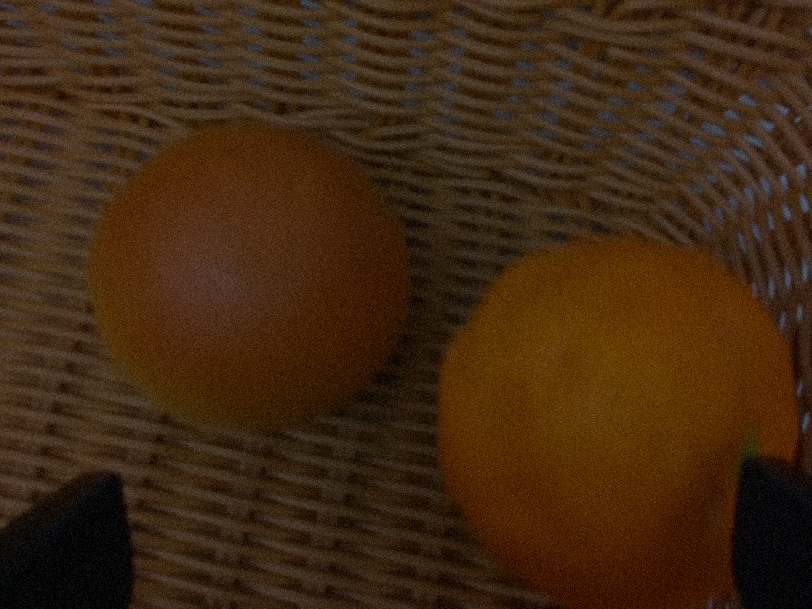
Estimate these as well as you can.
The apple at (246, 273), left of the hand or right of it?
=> Left.
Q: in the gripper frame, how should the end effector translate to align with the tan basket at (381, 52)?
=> 0.010m left; 0.060m up.
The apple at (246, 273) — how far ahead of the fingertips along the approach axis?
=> 0.045m.
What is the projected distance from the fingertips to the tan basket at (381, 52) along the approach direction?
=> 0.101m.
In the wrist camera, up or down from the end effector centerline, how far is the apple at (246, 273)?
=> 0.022m up.
